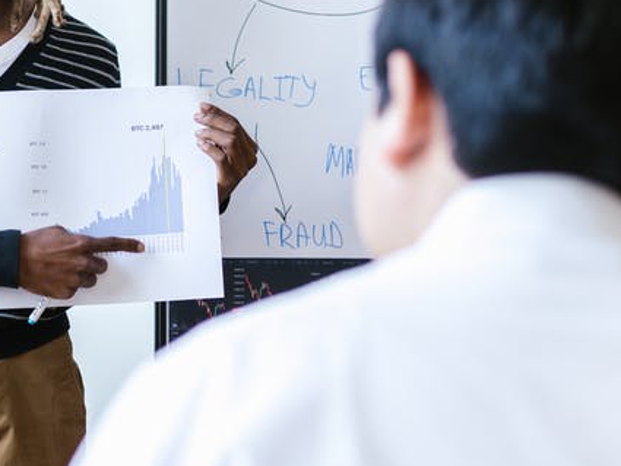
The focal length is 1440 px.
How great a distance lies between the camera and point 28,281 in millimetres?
1779

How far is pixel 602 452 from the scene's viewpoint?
67 cm

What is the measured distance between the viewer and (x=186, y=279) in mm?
1905

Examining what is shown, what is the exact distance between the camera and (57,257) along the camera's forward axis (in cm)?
179

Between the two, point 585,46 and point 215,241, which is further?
point 215,241

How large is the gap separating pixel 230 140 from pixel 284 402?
1.28 meters

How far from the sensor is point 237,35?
7.12 ft

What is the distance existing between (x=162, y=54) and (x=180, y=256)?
15.7 inches

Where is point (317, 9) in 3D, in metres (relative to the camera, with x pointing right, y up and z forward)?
(0.01, 0.34, 2.18)

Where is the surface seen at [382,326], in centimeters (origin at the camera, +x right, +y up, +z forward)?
(3, -4, 68)

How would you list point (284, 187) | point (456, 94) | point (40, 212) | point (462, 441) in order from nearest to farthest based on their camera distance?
point (462, 441) → point (456, 94) → point (40, 212) → point (284, 187)

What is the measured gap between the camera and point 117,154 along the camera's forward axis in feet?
6.20

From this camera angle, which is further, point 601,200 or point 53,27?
point 53,27

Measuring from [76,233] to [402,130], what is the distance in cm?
112

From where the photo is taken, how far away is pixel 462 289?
2.31 ft

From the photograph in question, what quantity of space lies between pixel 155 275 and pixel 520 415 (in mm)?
1264

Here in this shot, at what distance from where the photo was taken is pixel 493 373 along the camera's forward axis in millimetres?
674

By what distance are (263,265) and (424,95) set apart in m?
1.38

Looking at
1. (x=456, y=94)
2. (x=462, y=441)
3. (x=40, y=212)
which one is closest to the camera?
(x=462, y=441)

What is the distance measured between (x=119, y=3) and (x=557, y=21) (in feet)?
6.04

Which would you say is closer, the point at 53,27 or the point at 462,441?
the point at 462,441

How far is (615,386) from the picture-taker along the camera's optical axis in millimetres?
683

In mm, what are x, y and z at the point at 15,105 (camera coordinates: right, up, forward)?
(-381, 164, 1833)
